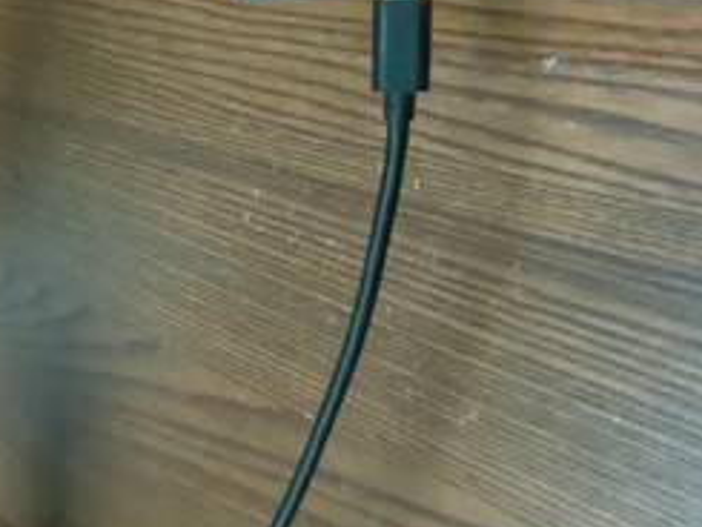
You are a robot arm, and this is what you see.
The range from the camera to point column 431, row 439 is 300 mm.
In this photo, of point column 654, row 396 and point column 15, row 210, the one closer to the camera is point column 654, row 396.
In this image, the depth of point column 425, row 525 is roughly 312 mm.
